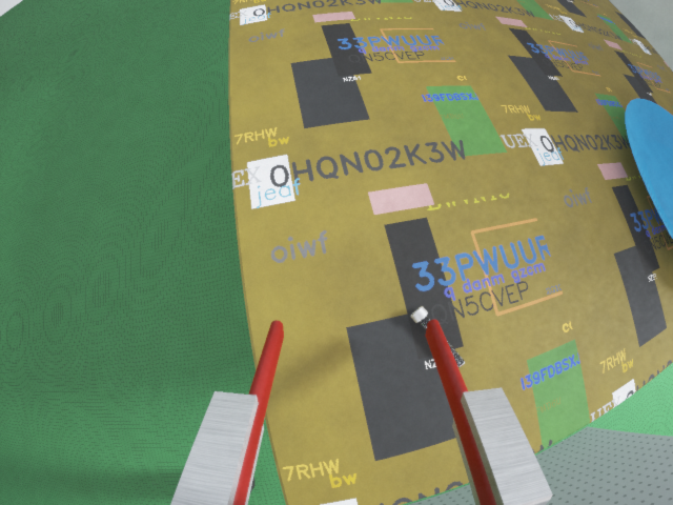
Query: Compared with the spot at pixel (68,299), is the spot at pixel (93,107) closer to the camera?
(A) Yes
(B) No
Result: (B)
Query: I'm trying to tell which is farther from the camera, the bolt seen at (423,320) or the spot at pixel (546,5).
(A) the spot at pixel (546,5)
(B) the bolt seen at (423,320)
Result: (A)
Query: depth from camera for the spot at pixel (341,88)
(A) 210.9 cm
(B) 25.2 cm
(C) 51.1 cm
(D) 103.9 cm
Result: (B)
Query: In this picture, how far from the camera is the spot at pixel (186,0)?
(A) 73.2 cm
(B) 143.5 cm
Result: (B)
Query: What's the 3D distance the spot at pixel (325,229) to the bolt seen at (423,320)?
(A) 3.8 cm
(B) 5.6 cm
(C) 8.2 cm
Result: (C)
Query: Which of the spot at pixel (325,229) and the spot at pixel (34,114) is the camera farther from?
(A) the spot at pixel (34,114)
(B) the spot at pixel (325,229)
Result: (A)
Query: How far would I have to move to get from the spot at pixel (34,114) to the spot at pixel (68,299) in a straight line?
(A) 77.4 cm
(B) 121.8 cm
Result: (B)
